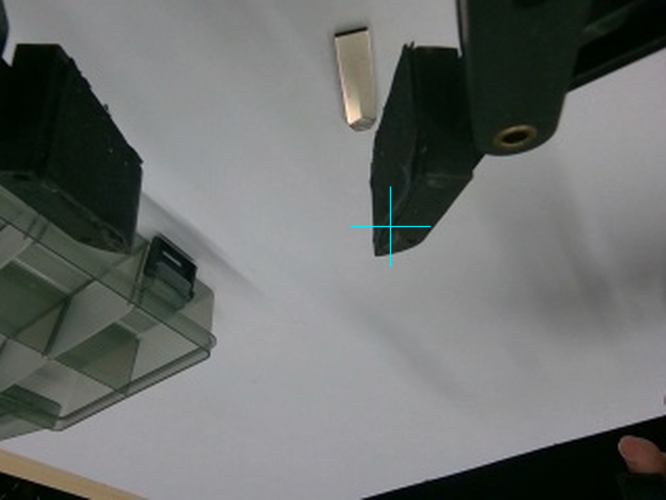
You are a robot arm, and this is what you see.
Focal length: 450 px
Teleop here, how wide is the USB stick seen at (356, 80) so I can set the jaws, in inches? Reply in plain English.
Something like 0.6 inches.

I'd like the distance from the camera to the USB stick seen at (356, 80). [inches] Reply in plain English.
The USB stick seen at (356, 80) sits about 6.8 inches away.

